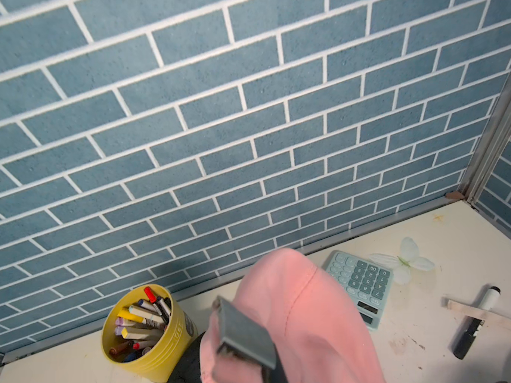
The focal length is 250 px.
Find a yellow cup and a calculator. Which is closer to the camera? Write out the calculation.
Yellow cup: at (154, 365), depth ≈ 38.5 cm
Calculator: at (365, 278), depth ≈ 51.1 cm
Compare the depths: 38.5 < 51.1
Closer: yellow cup
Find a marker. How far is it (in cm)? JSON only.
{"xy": [490, 298], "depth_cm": 45.1}
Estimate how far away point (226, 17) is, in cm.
30.9
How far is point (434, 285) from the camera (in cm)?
49.6
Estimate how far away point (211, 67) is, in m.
0.337
